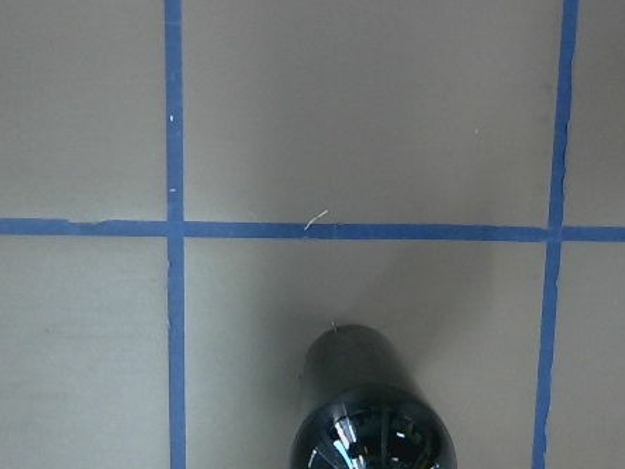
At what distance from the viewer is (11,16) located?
39.8 centimetres

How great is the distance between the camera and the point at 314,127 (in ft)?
1.331

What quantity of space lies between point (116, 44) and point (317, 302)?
0.197m

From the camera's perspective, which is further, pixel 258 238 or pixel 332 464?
pixel 258 238

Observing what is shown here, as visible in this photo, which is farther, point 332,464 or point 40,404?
point 40,404

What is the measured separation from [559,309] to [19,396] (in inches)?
13.81

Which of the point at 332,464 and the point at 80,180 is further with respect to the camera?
the point at 80,180

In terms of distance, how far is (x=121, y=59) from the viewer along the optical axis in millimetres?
401

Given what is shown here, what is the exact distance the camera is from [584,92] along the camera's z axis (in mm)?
406

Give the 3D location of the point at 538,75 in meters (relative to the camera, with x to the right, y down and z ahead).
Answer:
(0.141, -0.100, 0.405)

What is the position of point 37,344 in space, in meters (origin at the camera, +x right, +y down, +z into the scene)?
(-0.171, 0.069, 0.415)

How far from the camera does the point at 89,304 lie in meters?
0.413

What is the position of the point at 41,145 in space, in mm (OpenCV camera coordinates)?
(-162, -53, 405)

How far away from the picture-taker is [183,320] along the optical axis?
41.5cm

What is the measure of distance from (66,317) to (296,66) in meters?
0.210

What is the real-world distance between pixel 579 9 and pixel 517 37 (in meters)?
0.043

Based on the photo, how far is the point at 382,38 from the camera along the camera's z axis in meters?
0.402

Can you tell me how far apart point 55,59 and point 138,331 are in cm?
17.0

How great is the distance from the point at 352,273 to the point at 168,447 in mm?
164

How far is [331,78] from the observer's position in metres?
0.403

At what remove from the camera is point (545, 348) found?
16.52 inches
